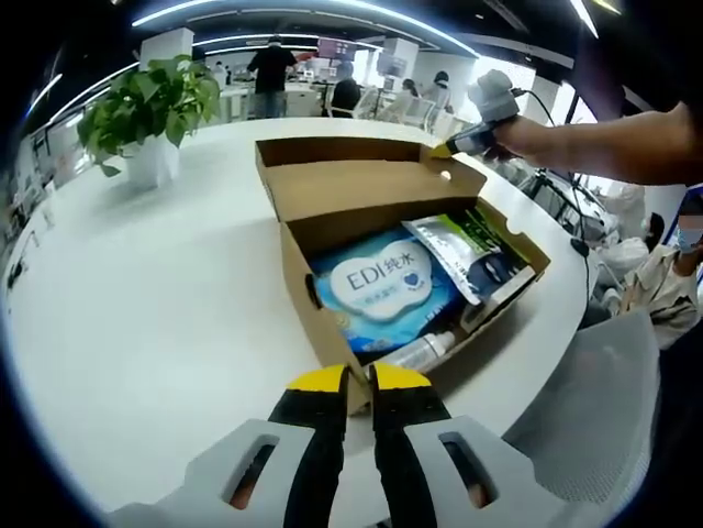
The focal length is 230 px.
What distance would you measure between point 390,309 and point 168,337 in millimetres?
237

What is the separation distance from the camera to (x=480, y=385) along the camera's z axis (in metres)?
0.200

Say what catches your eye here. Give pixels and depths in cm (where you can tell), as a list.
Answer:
- potted green plant [147, 109]
- small white bottle [423, 350]: 19.1 cm
- green-and-white pouch [455, 248]: 23.8 cm
- cardboard shoe box [331, 320]: 13.1 cm
- lid [363, 185]: 26.5 cm

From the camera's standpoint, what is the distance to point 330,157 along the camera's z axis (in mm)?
309

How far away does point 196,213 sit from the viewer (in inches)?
12.36

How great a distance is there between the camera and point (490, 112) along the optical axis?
0.237 metres

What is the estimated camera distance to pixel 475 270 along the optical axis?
0.223 metres

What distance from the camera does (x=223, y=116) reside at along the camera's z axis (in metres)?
2.154

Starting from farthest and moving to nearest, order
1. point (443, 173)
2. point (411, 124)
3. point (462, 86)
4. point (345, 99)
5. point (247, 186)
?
point (462, 86) → point (411, 124) → point (345, 99) → point (247, 186) → point (443, 173)

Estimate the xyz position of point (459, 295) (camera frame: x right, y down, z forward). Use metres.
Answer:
(0.105, 0.035, 0.227)

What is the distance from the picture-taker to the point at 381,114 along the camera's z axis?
296.9cm

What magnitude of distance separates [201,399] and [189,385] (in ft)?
0.063

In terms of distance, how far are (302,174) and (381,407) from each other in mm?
263

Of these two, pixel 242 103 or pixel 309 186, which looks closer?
pixel 309 186

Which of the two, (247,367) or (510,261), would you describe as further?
(510,261)

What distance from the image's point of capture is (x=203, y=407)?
13.9 centimetres

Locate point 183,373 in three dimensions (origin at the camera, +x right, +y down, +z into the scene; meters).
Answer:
(-0.168, 0.106, 0.154)

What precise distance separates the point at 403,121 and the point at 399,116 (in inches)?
3.93
